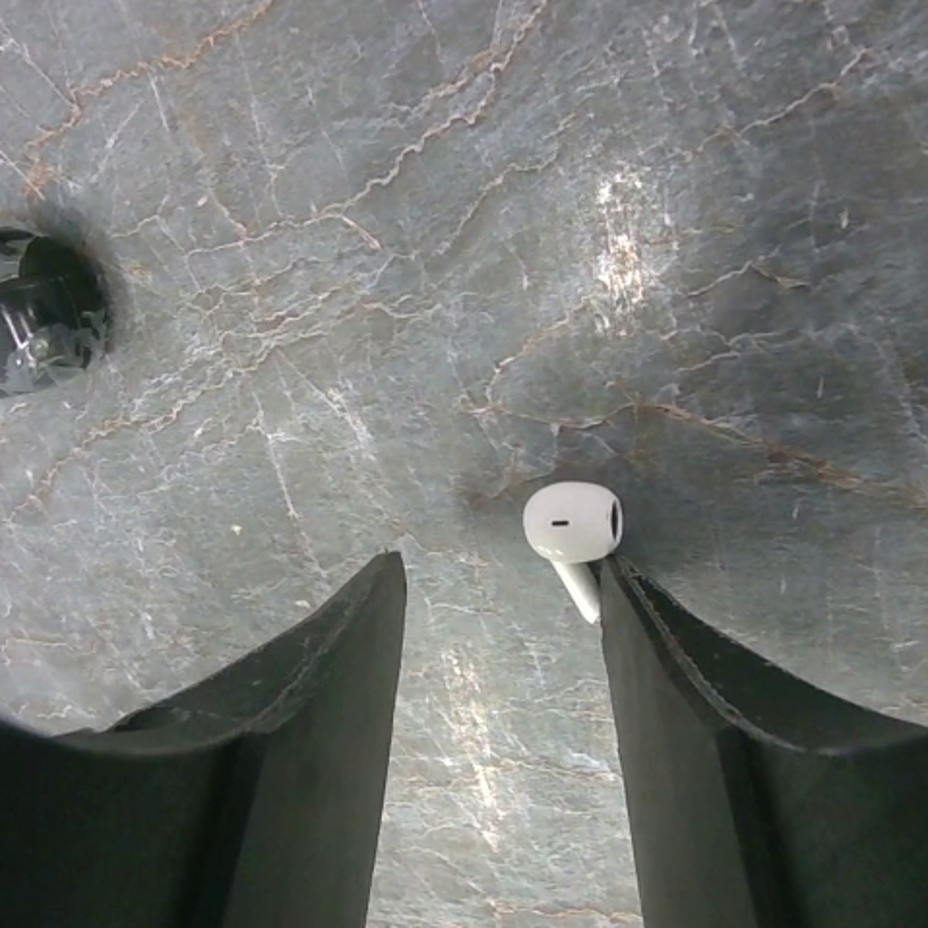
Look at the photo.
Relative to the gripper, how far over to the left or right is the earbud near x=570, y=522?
Right 0.5 in.

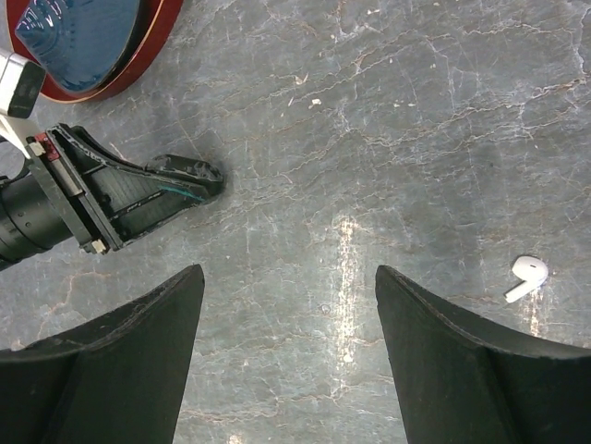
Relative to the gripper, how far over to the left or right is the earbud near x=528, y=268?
Right 5.6 in.

